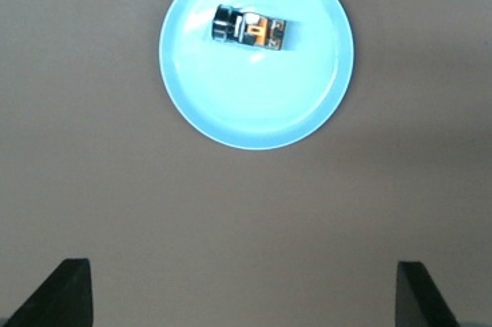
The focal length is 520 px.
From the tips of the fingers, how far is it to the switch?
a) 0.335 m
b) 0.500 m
a)

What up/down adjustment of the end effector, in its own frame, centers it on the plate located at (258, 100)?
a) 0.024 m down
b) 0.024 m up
b)

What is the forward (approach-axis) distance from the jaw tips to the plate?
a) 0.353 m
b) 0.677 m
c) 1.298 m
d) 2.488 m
a)

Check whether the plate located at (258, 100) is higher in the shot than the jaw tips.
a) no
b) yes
b)

